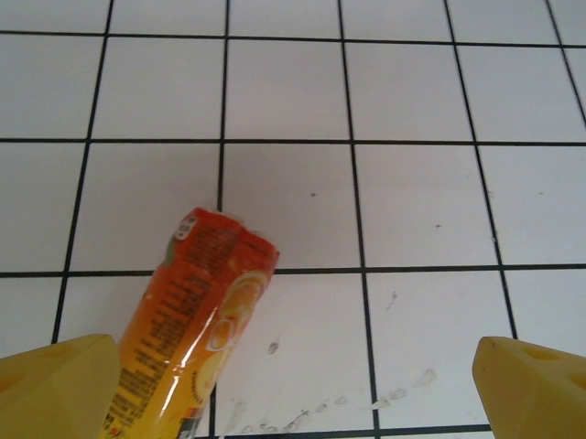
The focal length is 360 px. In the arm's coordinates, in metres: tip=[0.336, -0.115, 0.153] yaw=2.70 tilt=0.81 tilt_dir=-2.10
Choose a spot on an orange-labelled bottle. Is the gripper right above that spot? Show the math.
Orange-labelled bottle: at (201, 329)
Where the gripper would land: (275, 352)
Gap right in the image: about -0.038 m
Gap up in the image: about 0.011 m
Image right, in the arm's axes = (cos(yaw), sin(yaw)) = (cos(2.70), sin(2.70)) = (-0.904, 0.427)
Image up, in the arm's axes = (-sin(yaw), cos(yaw)) = (-0.427, -0.904)
Move = gap right * image right + gap up * image up = -0.038 * (-0.904, 0.427) + 0.011 * (-0.427, -0.904) = (0.030, -0.026) m
Goal = tip + move = (0.336, -0.115) + (0.030, -0.026) = (0.366, -0.141) m
Distance to move = sqrt(0.030^2 + (-0.026)^2) = 0.040 m
Lined up (within 0.02 m)? 0.040 >= 0.02, so no
